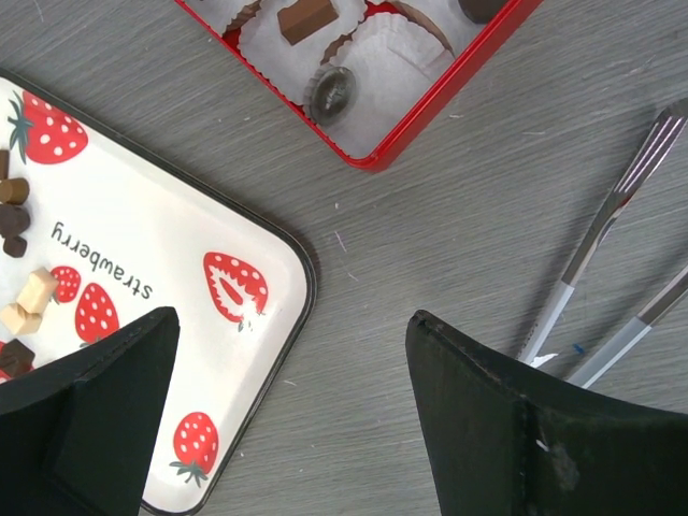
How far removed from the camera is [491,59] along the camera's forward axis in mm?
298

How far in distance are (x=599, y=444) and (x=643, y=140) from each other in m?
0.28

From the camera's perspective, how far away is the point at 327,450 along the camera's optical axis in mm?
350

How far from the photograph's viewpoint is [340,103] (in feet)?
0.99

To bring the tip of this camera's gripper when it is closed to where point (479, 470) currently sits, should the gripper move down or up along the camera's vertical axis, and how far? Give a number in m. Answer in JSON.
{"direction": "down", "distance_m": 0.022}

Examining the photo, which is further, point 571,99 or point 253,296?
point 253,296

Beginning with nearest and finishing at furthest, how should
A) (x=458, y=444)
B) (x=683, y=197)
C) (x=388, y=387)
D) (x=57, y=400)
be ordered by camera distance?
1. (x=57, y=400)
2. (x=458, y=444)
3. (x=683, y=197)
4. (x=388, y=387)

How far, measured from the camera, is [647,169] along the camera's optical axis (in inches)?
10.48

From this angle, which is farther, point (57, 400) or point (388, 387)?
point (388, 387)

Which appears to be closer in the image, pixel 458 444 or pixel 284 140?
pixel 458 444

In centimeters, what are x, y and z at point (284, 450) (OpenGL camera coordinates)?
(-4.7, -15.0, -35.7)

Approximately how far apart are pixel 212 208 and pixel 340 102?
119mm

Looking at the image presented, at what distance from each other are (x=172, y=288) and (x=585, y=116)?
0.31 meters

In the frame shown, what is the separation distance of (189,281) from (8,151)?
0.665 feet

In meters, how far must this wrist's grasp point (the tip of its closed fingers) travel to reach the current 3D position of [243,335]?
0.21

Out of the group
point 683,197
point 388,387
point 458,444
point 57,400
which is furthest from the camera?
point 388,387

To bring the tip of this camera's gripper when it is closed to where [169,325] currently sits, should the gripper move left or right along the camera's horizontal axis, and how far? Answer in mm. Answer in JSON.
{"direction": "left", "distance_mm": 37}

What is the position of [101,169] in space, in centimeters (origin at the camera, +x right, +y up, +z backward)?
(-19.5, 7.2, -35.7)

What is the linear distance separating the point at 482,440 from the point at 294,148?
0.27 meters

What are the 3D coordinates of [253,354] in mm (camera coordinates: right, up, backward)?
(-70, -73, -348)

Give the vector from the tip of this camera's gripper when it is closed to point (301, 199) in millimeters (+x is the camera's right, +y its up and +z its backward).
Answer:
(-13, 62, -183)

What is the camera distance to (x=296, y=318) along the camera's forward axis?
0.32 meters

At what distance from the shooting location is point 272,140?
0.33 metres

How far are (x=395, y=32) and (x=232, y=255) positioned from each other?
0.609 ft

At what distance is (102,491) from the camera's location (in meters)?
0.09

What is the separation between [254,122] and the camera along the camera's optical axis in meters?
0.33

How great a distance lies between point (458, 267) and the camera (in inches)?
12.44
